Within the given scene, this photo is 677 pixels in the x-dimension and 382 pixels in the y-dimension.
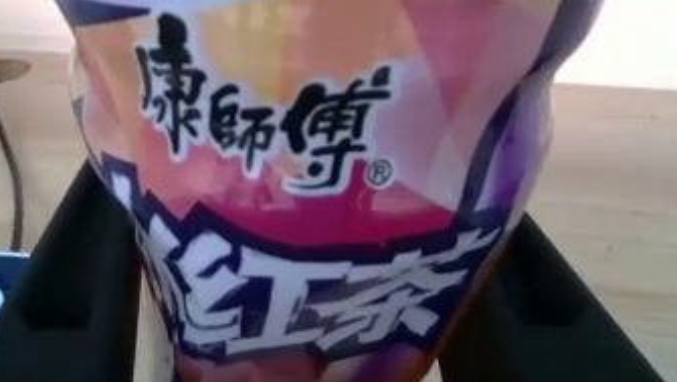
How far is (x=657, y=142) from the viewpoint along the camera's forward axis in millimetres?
436

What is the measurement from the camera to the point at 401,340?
87 millimetres

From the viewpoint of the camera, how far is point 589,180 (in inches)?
15.76

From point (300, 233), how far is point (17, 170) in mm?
371

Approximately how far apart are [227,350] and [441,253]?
0.029 m

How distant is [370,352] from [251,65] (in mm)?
43

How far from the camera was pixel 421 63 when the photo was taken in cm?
6.3

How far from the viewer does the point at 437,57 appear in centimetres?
6.3

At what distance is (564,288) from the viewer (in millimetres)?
91

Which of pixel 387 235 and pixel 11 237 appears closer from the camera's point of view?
pixel 387 235

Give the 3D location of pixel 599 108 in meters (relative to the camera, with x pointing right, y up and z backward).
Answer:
(0.168, 0.055, -0.466)

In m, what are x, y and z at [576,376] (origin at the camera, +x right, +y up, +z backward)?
(0.026, -0.020, -0.079)

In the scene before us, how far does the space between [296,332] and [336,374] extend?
0.010m

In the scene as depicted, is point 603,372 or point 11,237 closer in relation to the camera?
point 603,372

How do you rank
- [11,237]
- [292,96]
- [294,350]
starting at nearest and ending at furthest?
[292,96] < [294,350] < [11,237]

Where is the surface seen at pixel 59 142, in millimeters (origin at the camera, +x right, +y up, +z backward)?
(-185, 32, -417)

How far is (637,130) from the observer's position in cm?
44.5

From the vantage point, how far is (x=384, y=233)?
7.4cm

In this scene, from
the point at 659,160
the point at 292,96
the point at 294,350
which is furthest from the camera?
the point at 659,160

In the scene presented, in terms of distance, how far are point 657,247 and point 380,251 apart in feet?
1.057

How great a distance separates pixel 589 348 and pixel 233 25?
0.183 ft

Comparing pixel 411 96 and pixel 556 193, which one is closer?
pixel 411 96

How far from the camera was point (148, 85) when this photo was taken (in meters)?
0.064
